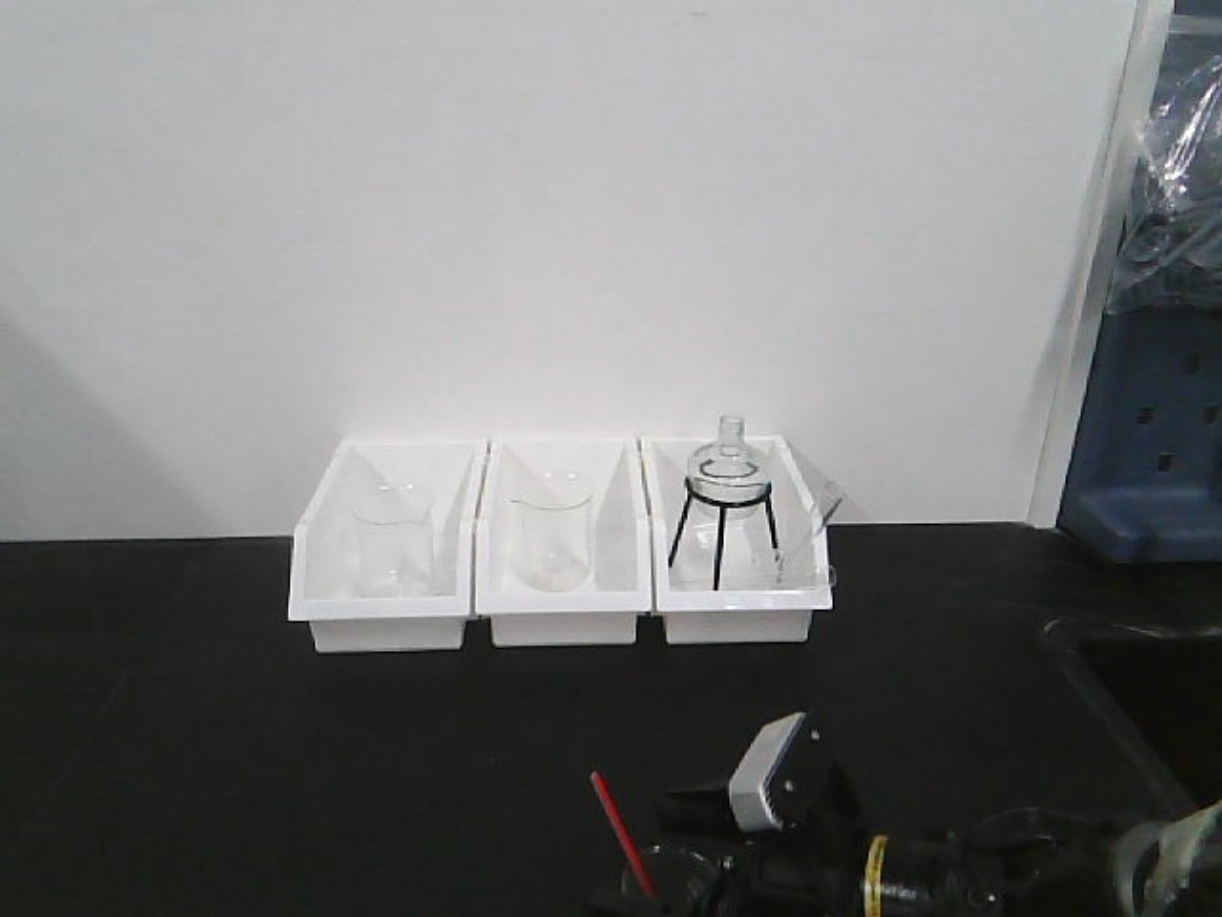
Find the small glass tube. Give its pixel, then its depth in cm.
(818, 526), 83.7 cm
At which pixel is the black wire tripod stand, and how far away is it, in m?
(720, 524), 1.020 m
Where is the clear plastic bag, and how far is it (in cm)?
(1171, 256), 85.3 cm
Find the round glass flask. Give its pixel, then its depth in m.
(732, 469), 0.893 m
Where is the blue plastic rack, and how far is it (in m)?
(1142, 486), 1.016 m
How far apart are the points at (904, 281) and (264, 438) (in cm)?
67.9
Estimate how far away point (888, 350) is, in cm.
97.2
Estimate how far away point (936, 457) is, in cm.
103.1
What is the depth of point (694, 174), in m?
0.90
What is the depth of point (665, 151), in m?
0.89
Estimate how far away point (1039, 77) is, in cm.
87.8
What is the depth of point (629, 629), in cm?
84.5
